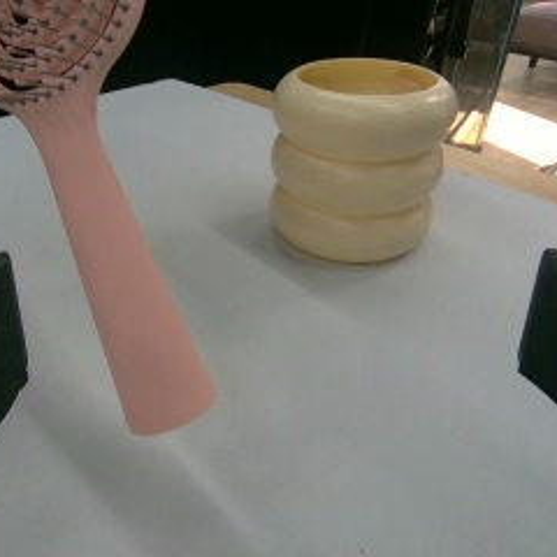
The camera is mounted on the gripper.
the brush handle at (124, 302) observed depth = 161 millimeters
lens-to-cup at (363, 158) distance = 262 millimeters
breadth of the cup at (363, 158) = 95 millimeters
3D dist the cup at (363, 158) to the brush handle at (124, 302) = 160 millimeters
